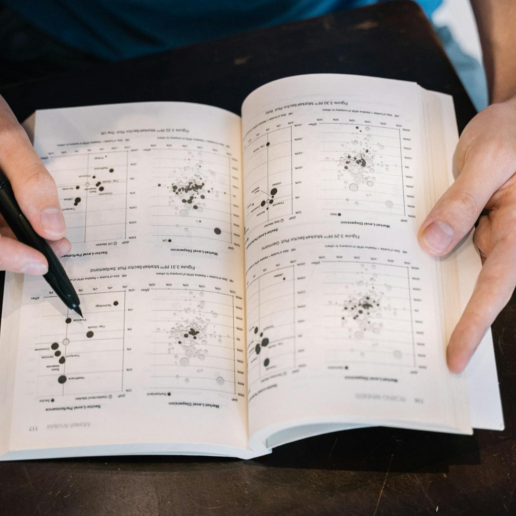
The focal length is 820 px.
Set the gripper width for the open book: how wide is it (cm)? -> 27
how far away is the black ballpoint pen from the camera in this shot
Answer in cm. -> 46
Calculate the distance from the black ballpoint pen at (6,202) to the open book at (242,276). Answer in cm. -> 14
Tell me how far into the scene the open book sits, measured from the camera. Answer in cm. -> 49
